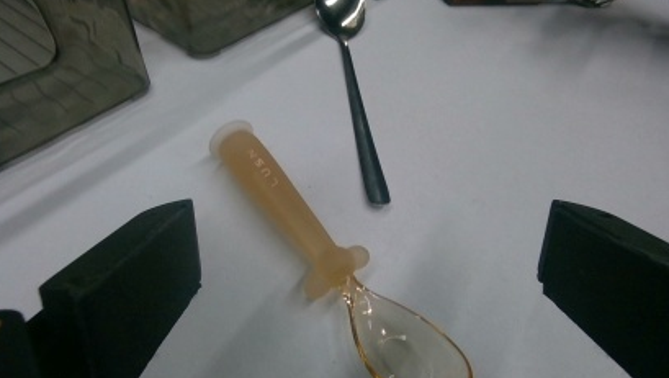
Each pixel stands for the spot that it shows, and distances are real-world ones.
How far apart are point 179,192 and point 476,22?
26.4cm

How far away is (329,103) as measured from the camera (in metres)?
0.20

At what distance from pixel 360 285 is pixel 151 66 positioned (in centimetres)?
16.4

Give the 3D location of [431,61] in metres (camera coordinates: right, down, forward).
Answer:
(0.065, -0.086, 0.239)

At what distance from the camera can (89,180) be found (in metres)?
0.15

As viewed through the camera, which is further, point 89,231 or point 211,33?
point 211,33

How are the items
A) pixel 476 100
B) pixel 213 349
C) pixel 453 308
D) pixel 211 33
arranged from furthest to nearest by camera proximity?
pixel 476 100 > pixel 211 33 > pixel 453 308 > pixel 213 349

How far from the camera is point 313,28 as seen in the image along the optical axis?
24.0 cm

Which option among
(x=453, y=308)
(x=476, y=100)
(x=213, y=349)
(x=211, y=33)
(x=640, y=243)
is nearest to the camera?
(x=640, y=243)

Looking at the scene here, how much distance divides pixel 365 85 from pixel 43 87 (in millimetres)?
153

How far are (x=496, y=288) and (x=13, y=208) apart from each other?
19.1 cm

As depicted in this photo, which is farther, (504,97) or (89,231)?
(504,97)

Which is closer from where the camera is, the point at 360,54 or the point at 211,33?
the point at 211,33

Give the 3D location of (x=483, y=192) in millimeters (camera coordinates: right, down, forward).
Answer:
(73, 2, 174)

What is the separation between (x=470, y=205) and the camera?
168 mm

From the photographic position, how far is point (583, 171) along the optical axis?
19.5cm

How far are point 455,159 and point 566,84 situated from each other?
5.17 inches

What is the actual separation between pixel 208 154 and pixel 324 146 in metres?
0.06

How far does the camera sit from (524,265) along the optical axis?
0.499ft

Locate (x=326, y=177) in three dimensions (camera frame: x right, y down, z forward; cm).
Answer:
(-0.4, -0.5, 16.5)

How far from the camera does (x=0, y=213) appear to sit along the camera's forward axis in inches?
5.20

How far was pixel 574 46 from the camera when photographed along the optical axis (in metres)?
0.28

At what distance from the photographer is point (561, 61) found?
0.27 meters
